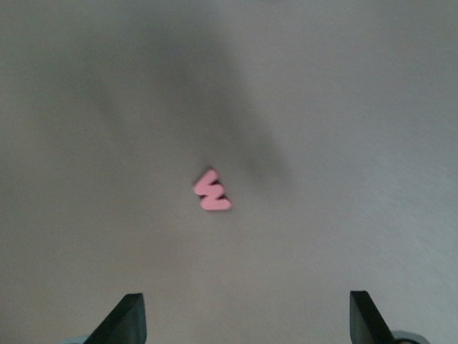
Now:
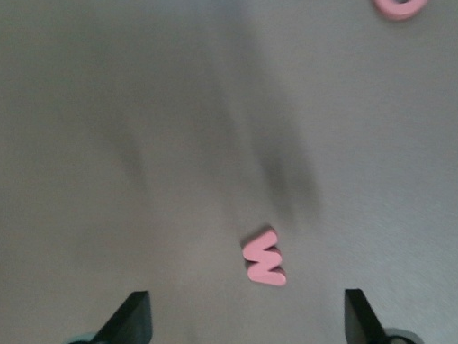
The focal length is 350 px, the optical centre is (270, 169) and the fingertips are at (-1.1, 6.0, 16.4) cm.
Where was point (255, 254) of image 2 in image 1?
[204, 189]
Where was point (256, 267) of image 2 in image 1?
[206, 199]
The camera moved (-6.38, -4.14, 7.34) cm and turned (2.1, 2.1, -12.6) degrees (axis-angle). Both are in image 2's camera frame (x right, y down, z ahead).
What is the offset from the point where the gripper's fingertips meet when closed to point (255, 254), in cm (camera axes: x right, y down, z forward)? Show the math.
Match in image 1: (204, 189)
Lens distortion: small
Corrected for the turn = (204, 189) rotated by (-2.1, -2.1, 12.6) degrees = (186, 186)
Parallax in x = 186 - 255 = -69 px
Pixels from centre = 186 - 270 = -84 px
Depth = (focal length * move right - pixels from centre * move ahead) / parallax = (350 * (-6.38) - (-84) * 7.34) / (-69) = (-2233 - (-616.56)) / (-69) = -1616.44 / (-69) = 23.4 cm
Right of the camera = (x - centre x) * depth / focal length = (255 - 270) * 23.4 / 350 = -1.0 cm
Down from the camera = (y - centre y) * depth / focal length = (254 - 169) * 23.4 / 350 = 5.7 cm
From the fingertips = (right, down, depth) - fingertips = (-1.0, 5.7, 23.4) - (-1.1, 6.0, 16.4) = (0.1, -0.3, 7.0) cm
Is that point where the fingertips would close? no
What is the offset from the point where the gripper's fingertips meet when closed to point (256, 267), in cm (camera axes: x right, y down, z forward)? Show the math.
Match in image 1: (206, 199)
Lens distortion: small
Corrected for the turn = (206, 199) rotated by (-2.1, -2.1, 12.6) degrees = (186, 196)
Parallax in y = 196 - 267 = -71 px
Pixels from centre = 196 - 169 = 27 px
Depth = (focal length * move down - pixels from centre * move ahead) / parallax = (350 * (-4.14) - 27 * 7.34) / (-71) = (-1449 - 198.18) / (-71) = -1647.18 / (-71) = 23.2 cm
Right of the camera = (x - centre x) * depth / focal length = (256 - 270) * 23.2 / 350 = -0.9 cm
Down from the camera = (y - centre y) * depth / focal length = (267 - 169) * 23.2 / 350 = 6.5 cm
From the fingertips = (right, down, depth) - fingertips = (-0.9, 6.5, 23.2) - (-1.1, 6.0, 16.4) = (0.2, 0.5, 6.8) cm
Is that point where the fingertips would close? no
